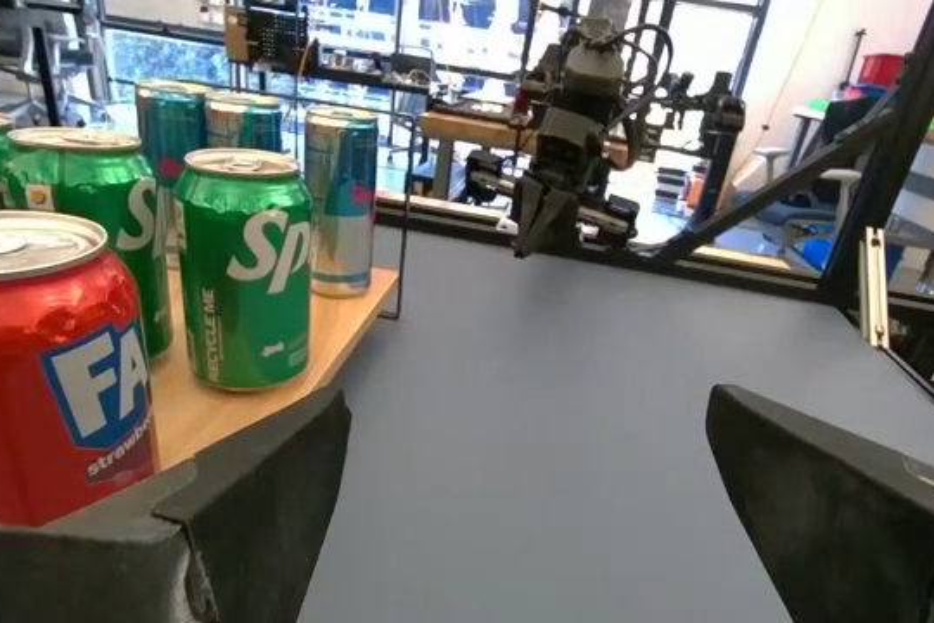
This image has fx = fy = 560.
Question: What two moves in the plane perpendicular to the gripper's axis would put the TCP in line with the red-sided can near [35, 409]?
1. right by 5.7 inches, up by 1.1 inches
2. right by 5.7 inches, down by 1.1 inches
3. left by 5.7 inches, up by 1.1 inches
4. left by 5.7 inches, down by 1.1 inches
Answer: 4

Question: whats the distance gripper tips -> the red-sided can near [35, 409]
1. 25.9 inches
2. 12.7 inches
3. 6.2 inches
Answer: 3

